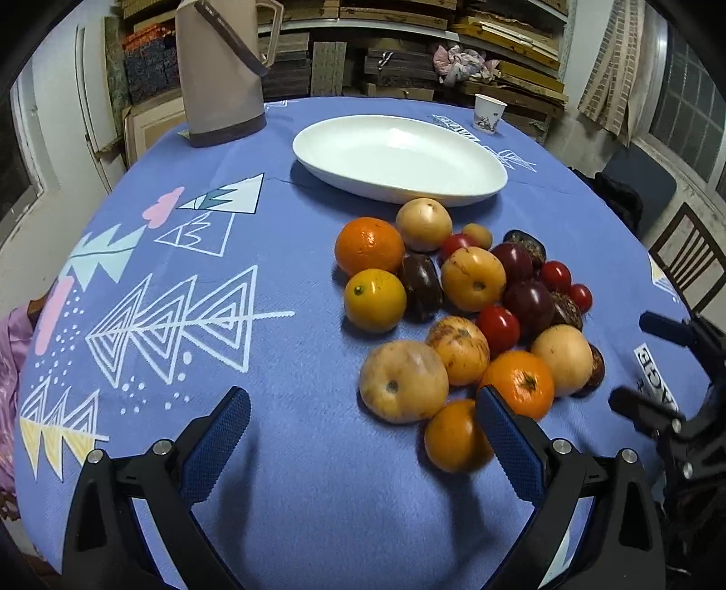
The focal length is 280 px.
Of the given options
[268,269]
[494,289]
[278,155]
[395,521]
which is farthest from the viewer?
[278,155]

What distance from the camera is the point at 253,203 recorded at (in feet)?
0.844

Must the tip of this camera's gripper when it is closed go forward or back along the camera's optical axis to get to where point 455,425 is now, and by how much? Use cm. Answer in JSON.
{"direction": "back", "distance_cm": 1.9}

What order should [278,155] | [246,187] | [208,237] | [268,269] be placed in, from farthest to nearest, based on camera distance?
[278,155], [246,187], [208,237], [268,269]

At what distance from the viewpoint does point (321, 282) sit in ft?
0.647

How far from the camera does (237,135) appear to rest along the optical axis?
0.385 meters

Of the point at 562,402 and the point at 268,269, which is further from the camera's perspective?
the point at 268,269

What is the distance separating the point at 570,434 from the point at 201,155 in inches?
22.31

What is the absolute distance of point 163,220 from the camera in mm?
242

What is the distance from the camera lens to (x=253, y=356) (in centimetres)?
15.9

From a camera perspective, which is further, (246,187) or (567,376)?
(246,187)

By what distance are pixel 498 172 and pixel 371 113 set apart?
34.9 cm

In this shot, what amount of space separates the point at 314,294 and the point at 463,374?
0.363 ft

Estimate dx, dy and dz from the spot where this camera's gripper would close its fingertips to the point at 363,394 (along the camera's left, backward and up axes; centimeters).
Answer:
(0.0, -0.3, -0.7)

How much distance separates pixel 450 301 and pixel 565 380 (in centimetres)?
9.2

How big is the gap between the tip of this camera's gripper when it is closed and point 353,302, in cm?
4.4

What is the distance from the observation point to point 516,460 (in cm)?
7.1

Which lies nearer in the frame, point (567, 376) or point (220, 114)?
point (567, 376)

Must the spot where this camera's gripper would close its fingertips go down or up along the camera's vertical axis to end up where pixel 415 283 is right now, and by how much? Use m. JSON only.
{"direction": "up", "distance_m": 0.050}

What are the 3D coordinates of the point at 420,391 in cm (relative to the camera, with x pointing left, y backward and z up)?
(-2.6, -12.1, -3.7)

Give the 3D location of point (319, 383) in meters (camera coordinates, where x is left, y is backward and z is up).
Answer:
(0.025, -0.153, -0.042)

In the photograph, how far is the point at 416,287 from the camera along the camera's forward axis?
163 mm

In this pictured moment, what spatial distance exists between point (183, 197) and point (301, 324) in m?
0.251

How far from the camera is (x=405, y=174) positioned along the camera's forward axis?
29.2 cm

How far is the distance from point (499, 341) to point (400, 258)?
8.3 centimetres

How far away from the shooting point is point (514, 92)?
0.998 meters

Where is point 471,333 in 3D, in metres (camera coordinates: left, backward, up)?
(-0.060, -0.148, -0.014)
